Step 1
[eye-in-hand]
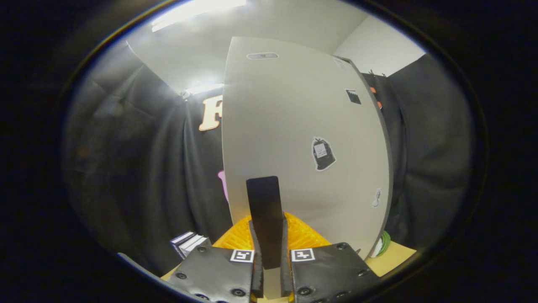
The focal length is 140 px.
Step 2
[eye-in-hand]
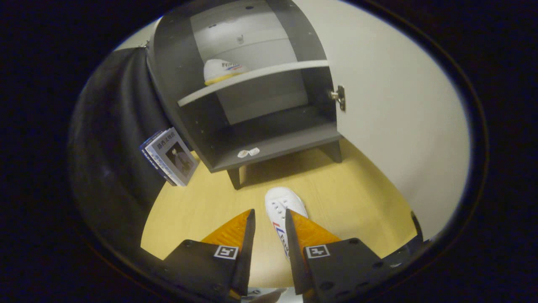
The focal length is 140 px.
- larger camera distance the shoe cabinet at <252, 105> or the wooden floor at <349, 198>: the shoe cabinet
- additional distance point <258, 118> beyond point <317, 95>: 0.15 meters
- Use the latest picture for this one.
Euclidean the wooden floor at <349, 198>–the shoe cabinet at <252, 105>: 0.52 meters
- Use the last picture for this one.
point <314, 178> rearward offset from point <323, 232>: 0.29 meters
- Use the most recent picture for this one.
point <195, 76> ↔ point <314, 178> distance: 0.50 meters
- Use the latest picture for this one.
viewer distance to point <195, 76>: 0.30 meters
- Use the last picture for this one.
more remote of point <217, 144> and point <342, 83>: point <217, 144>
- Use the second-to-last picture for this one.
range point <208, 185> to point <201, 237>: 0.42 meters
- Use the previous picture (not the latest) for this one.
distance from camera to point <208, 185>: 0.80 meters
